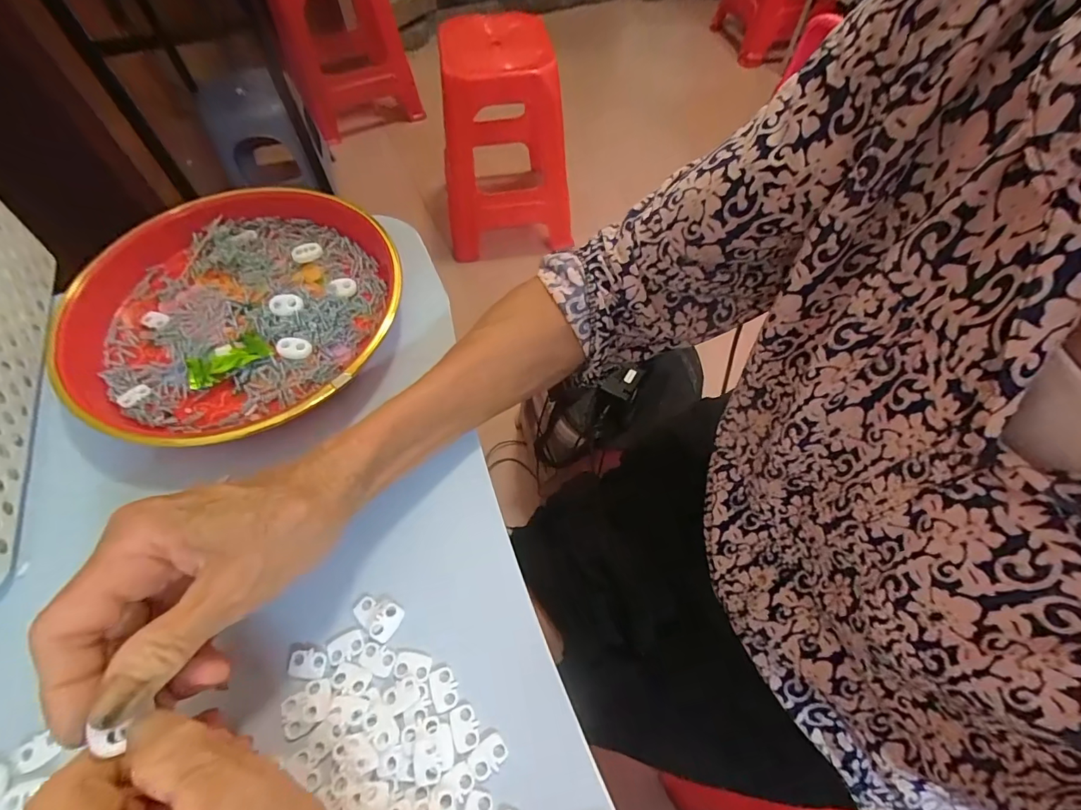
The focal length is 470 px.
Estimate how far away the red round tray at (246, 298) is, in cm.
33.1
